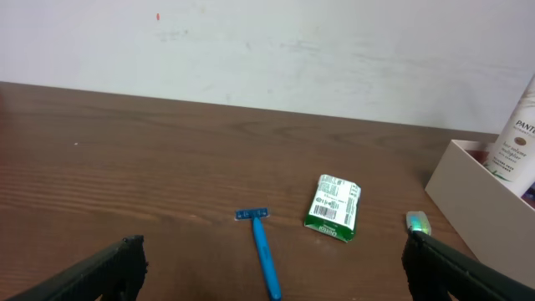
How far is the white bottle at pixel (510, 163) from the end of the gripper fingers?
Close to 34.4 cm.

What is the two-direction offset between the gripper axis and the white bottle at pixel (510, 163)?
The gripper should go 27.2 cm to the right and 7.4 cm down.

